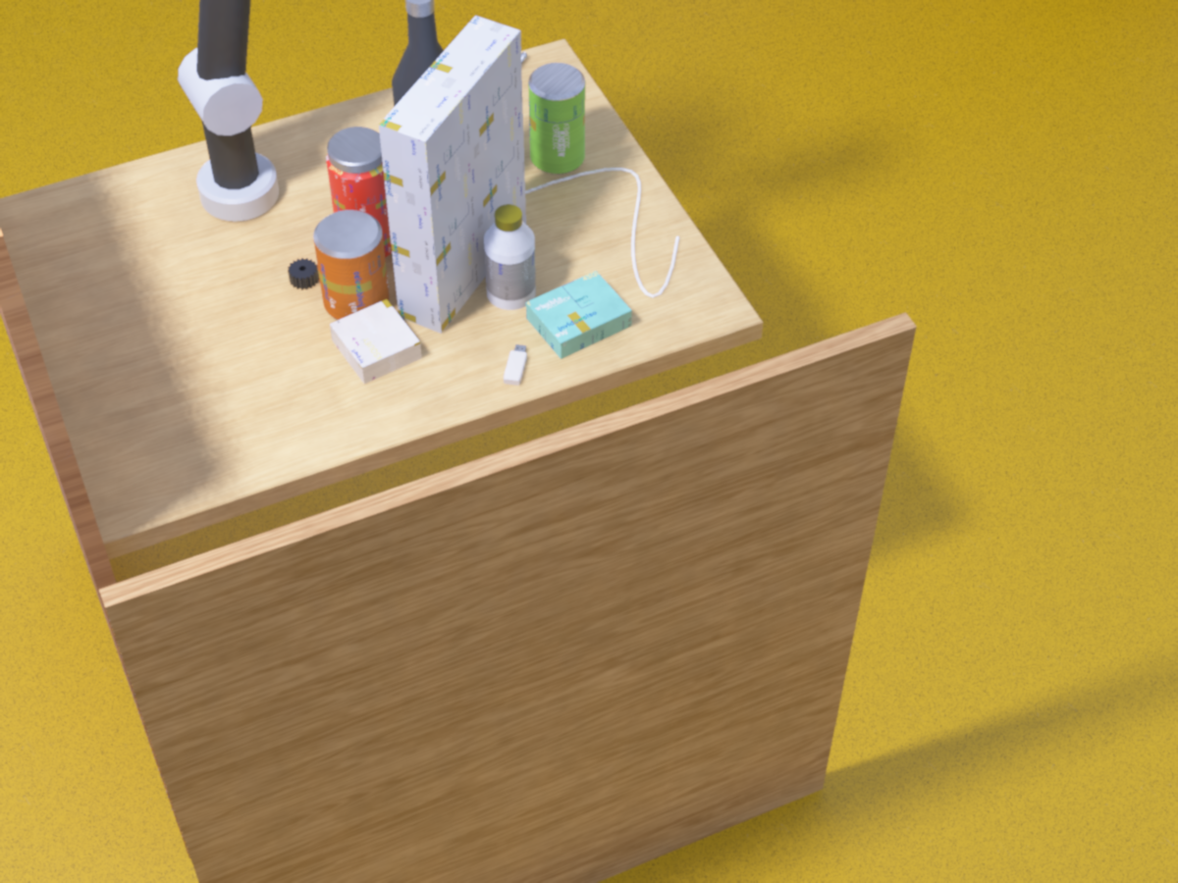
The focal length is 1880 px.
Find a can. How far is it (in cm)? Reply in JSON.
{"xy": [557, 118], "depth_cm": 217.6}
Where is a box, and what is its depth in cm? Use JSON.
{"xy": [375, 341], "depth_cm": 203.6}
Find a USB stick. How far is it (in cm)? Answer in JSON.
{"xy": [515, 365], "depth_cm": 204.1}
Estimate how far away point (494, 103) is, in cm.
198.4
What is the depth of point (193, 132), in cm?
326.5
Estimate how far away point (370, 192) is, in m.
2.066
